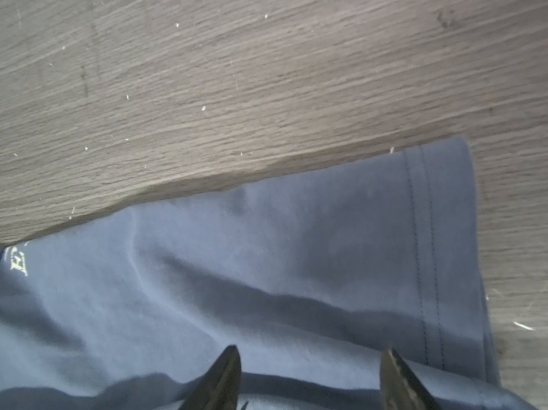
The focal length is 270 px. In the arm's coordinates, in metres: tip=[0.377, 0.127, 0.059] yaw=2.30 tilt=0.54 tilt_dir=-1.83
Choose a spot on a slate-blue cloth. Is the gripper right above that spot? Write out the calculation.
Slate-blue cloth: pixel (317, 267)
Going straight down, the gripper lands at: (335, 316)
Error right in the picture ≈ -0.009 m
Error up in the picture ≈ 0.021 m
Picture right, in the arm's axes = (cos(yaw), sin(yaw)) = (cos(2.30), sin(2.30)) = (-0.666, 0.746)
Picture up, in the arm's axes = (-sin(yaw), cos(yaw)) = (-0.746, -0.666)
Move = error right × picture right + error up × picture up = -0.009 × (-0.666, 0.746) + 0.021 × (-0.746, -0.666) = (-0.010, -0.021) m
Target = tip + move = (0.377, 0.127) + (-0.010, -0.021) = (0.367, 0.106) m
Length of the move = √((-0.010)² + (-0.021)²) = 0.023 m
Lined up (within 0.02 m)? 0.023 ≥ 0.02, so no
